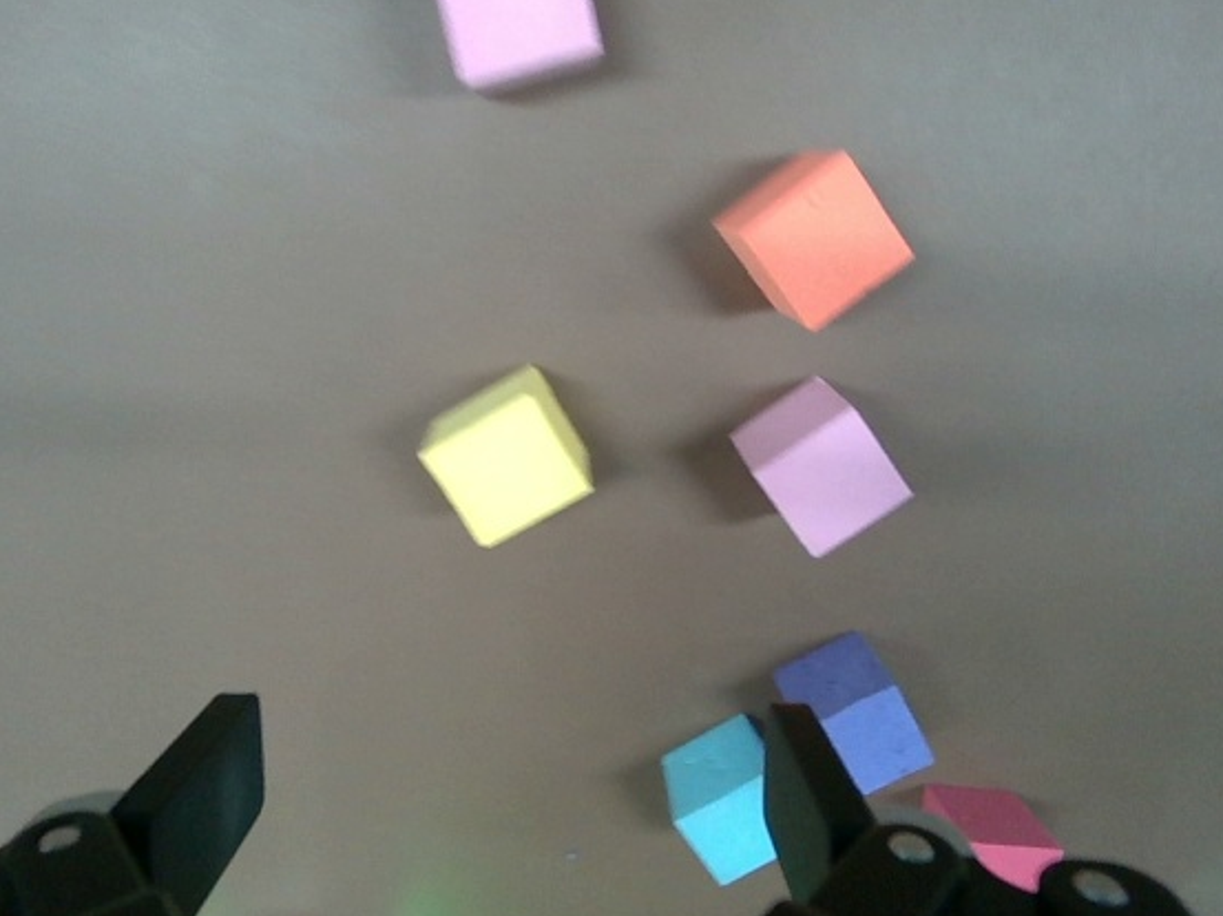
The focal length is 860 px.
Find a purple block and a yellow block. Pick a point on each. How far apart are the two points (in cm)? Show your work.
Purple block: pixel (810, 450), depth ≈ 42.7 cm
Yellow block: pixel (505, 454), depth ≈ 42.6 cm
Difference in the image plane ≈ 15.2 cm
Depth difference = 42.7 − 42.6 = 0.1 cm
Total distance = √(difference in the image plane² + depth difference²) = √(15.2² + 0.1²) = 15.2 cm
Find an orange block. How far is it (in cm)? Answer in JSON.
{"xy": [814, 235], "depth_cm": 39.6}
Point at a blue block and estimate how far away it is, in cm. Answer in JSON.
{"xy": [717, 771], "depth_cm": 51.5}
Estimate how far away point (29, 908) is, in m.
0.091
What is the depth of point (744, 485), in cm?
50.2
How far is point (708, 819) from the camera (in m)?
0.499
